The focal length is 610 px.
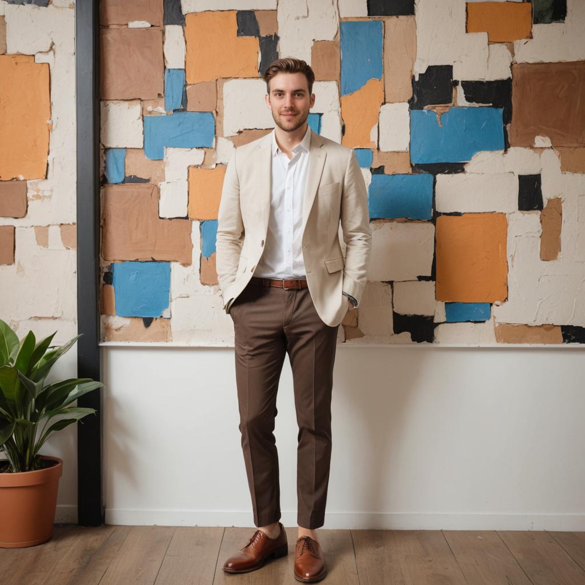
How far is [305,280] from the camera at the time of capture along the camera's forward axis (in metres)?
2.16

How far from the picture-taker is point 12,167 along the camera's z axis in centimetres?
255

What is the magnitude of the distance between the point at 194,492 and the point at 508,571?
4.15ft

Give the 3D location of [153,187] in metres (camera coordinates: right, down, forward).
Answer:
(-0.58, -0.44, 2.54)

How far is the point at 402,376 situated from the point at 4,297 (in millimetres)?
1721

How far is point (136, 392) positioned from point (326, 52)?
5.31 ft

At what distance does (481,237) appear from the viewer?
8.23 feet

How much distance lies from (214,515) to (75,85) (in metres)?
1.88

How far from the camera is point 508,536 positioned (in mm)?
2480

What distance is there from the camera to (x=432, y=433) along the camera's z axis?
2.56 m

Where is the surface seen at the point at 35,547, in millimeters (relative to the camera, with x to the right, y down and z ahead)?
(-995, 986, 2352)

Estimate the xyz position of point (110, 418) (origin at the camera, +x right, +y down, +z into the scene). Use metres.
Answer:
(-0.78, 0.54, 2.59)

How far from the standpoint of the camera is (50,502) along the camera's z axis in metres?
2.39

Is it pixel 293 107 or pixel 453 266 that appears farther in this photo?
pixel 453 266

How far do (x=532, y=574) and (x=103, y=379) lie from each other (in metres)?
1.82

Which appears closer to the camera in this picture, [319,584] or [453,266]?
[319,584]

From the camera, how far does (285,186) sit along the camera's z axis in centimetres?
217

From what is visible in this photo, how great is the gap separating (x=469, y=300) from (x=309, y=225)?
0.83 m

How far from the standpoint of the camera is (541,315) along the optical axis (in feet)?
8.25

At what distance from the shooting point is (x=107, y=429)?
2590 millimetres
